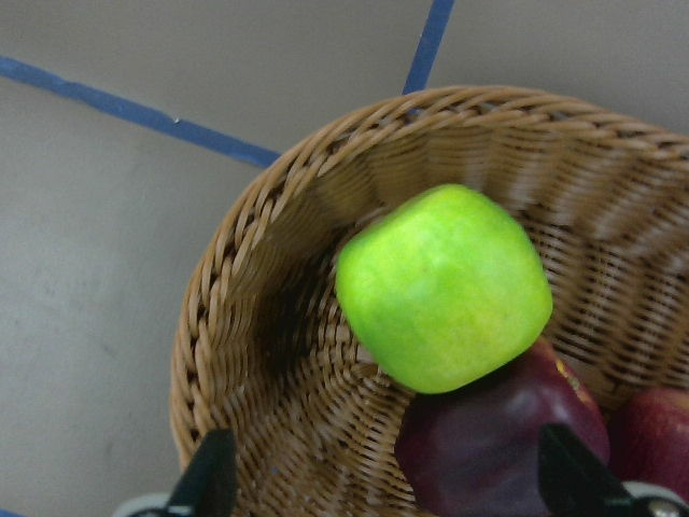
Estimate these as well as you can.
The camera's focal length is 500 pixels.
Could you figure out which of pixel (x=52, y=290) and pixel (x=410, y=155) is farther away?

pixel (x=52, y=290)

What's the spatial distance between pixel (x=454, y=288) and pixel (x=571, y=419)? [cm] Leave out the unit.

6.7

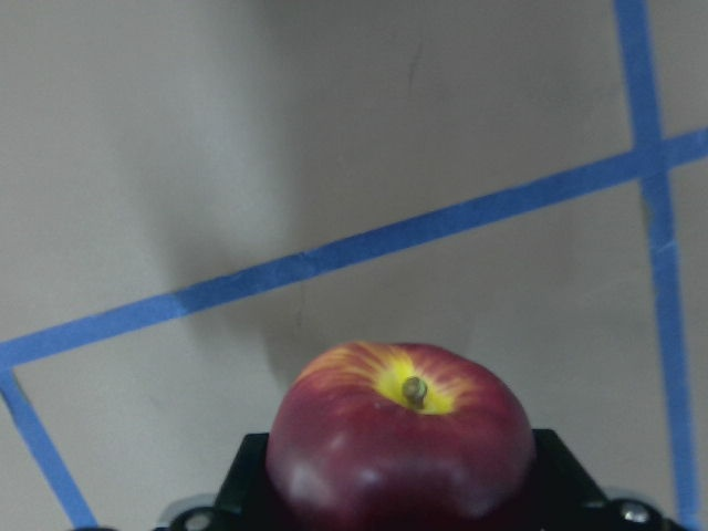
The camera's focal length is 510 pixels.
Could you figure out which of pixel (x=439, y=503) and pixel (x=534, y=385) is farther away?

pixel (x=534, y=385)

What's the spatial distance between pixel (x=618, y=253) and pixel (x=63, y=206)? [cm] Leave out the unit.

21.7

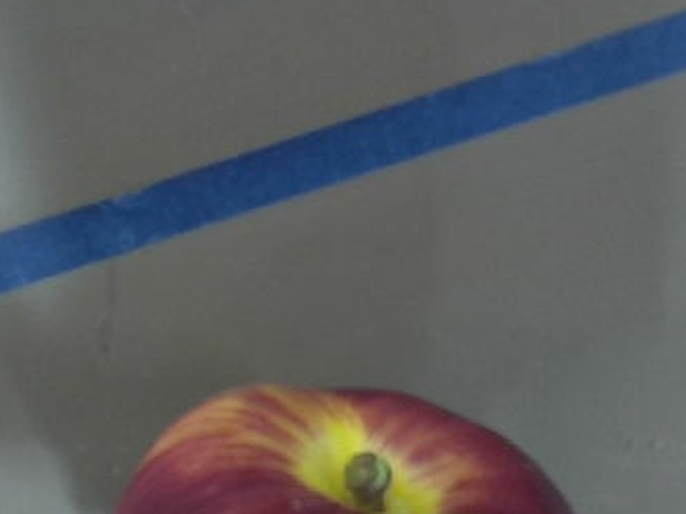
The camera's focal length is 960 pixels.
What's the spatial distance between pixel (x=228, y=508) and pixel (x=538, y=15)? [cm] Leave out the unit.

9.3

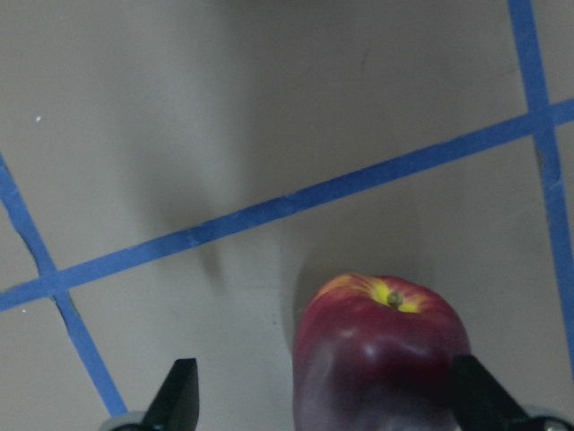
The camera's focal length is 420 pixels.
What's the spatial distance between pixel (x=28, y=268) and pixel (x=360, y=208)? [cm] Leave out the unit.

15.8

